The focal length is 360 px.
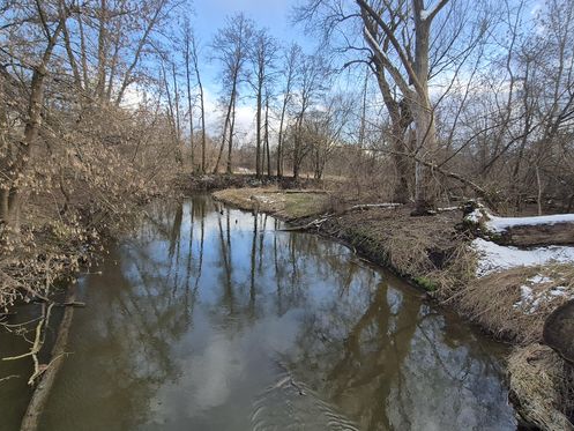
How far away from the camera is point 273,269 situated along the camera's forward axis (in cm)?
986

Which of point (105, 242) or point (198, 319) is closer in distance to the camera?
point (198, 319)

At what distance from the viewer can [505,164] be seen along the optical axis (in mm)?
10926

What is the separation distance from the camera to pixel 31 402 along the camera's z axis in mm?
3842

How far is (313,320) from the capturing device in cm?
679

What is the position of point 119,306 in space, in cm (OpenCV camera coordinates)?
(-324, 177, 694)

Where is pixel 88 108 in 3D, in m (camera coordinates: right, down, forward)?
(-3.52, -1.90, 6.34)

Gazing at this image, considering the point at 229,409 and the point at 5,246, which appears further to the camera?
the point at 5,246

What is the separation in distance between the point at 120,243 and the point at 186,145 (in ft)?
68.2

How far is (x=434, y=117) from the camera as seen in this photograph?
10.6 metres

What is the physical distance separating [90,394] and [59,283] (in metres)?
4.09

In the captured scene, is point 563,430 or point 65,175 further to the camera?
point 65,175

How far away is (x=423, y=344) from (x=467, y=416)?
1.73 metres

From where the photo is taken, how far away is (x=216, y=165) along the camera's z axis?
32.7m

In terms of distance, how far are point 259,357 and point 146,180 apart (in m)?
6.55

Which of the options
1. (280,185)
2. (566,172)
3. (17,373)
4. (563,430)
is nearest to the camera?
(563,430)

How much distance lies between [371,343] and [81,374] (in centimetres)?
434

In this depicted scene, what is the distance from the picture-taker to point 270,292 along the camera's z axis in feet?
26.7

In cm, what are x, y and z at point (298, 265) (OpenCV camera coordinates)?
(33, 142, 1033)

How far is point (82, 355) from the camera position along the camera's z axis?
5.19 m

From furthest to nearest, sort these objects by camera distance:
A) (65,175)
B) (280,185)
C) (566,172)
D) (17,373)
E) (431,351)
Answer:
1. (280,185)
2. (566,172)
3. (65,175)
4. (431,351)
5. (17,373)

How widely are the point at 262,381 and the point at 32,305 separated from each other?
4.66 meters

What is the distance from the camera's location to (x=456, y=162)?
11.3 metres
